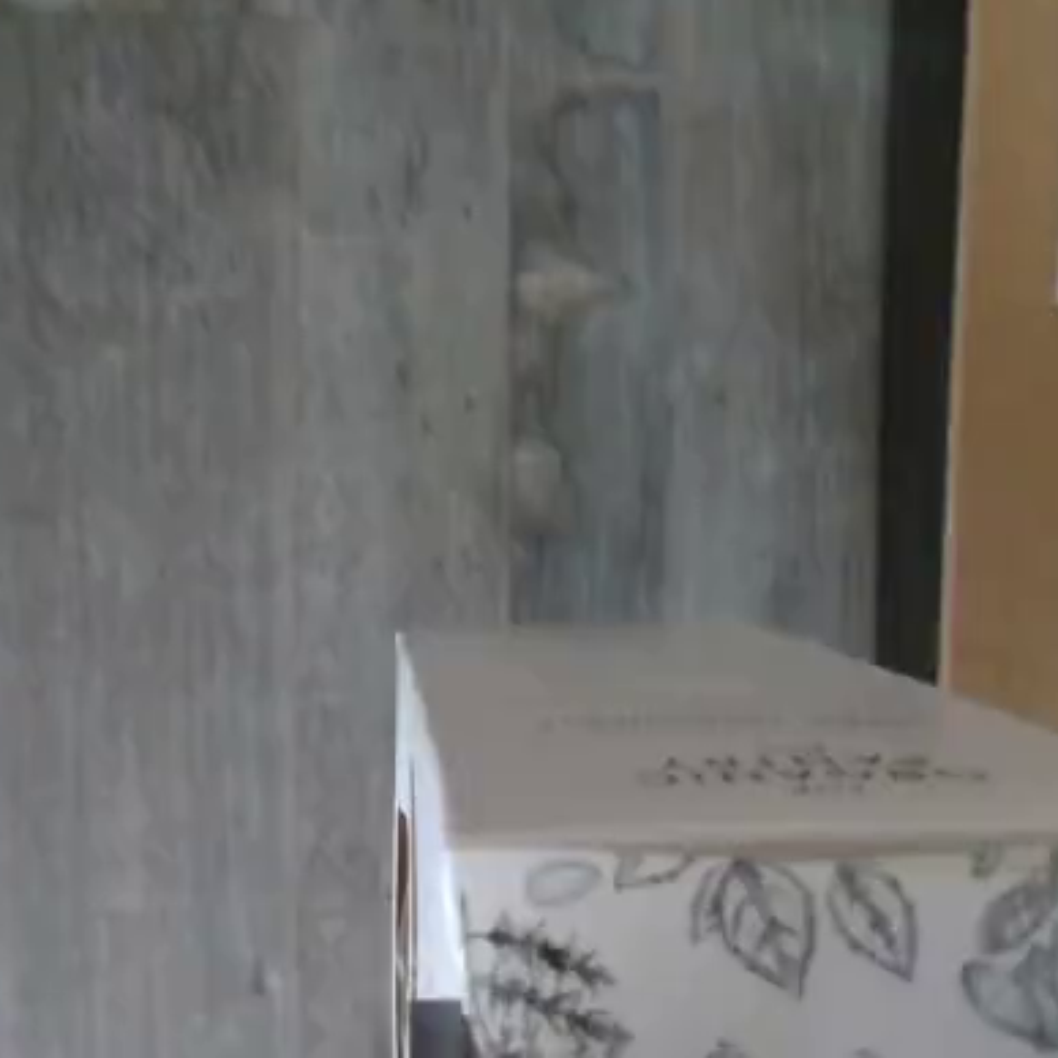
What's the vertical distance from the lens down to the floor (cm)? 42.0 centimetres
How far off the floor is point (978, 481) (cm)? 7.0 centimetres
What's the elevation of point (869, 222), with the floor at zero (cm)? 0.0 centimetres
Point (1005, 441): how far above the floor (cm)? 7.0 centimetres
